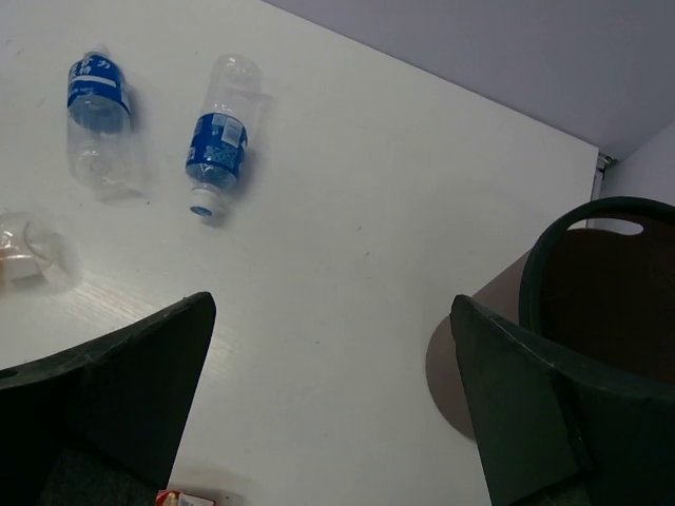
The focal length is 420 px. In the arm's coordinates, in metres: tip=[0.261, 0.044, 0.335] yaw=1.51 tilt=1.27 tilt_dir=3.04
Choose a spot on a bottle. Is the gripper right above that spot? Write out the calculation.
Bottle: pixel (216, 153)
Going straight down, the gripper lands at: (300, 382)
Error right in the picture ≈ -0.110 m
Error up in the picture ≈ 0.245 m
Picture right, in the arm's axes = (cos(yaw), sin(yaw)) = (cos(1.51), sin(1.51)) = (0.061, 0.998)
Picture up, in the arm's axes = (-sin(yaw), cos(yaw)) = (-0.998, 0.061)
Move = error right · picture right + error up · picture up = -0.110 · (0.061, 0.998) + 0.245 · (-0.998, 0.061) = (-0.251, -0.095) m
Target = tip + move = (0.261, 0.044) + (-0.251, -0.095) = (0.010, -0.051) m
Length of the move = √((-0.251)² + (-0.095)²) = 0.268 m
Lined up (within 0.02 m)? 0.268 ≥ 0.02, so no
